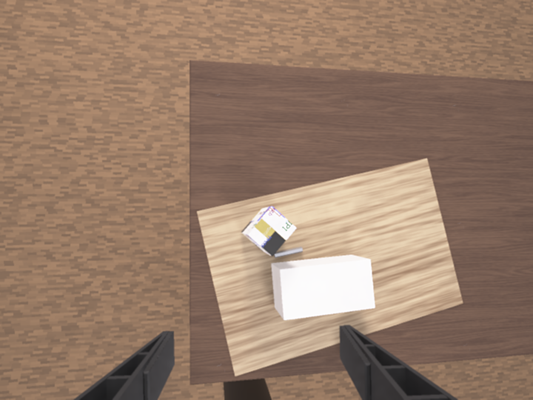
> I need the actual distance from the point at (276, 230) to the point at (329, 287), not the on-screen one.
12.3 centimeters
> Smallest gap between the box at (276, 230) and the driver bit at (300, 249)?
1.8 centimeters
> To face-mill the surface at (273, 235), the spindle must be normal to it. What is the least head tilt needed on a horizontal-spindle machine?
90°
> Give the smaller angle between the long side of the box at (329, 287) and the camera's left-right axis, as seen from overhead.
5°
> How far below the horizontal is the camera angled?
80°
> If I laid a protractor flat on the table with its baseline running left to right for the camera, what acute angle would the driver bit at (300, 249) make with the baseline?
11°
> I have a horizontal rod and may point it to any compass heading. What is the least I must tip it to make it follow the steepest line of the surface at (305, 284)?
0°
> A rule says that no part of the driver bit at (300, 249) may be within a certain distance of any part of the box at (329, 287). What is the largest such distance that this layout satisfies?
0.8 centimeters
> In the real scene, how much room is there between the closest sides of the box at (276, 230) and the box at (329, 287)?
2.7 centimeters
